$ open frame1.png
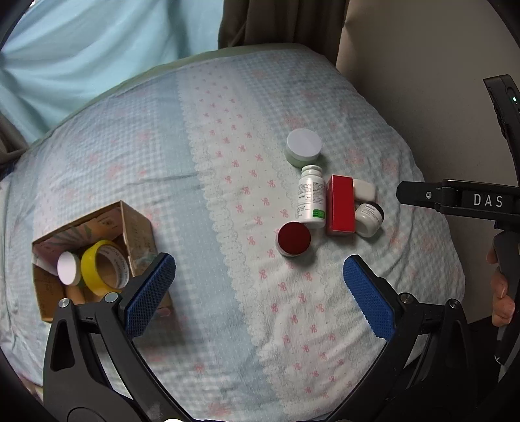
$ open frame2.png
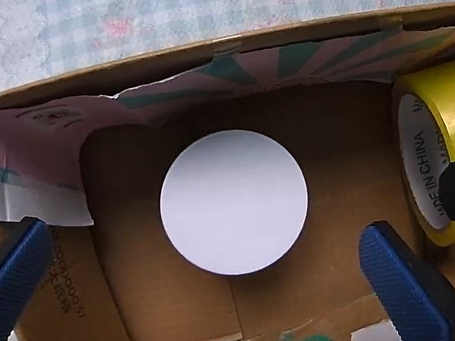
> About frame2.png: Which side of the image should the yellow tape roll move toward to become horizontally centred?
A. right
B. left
B.
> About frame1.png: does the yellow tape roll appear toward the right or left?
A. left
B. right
A.
